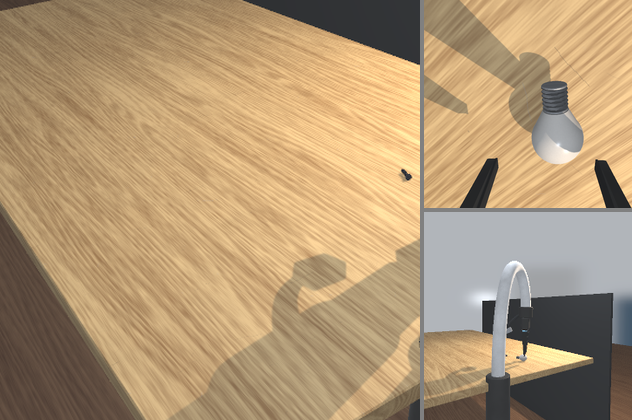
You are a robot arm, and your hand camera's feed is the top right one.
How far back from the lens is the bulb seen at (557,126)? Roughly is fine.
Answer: approximately 13 cm
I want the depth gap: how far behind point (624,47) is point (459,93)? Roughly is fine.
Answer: approximately 2 cm
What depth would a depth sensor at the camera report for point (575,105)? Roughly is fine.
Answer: approximately 15 cm
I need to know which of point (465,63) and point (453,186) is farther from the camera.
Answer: point (453,186)
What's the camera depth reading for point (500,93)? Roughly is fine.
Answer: approximately 15 cm
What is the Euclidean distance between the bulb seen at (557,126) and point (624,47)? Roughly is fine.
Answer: approximately 7 cm
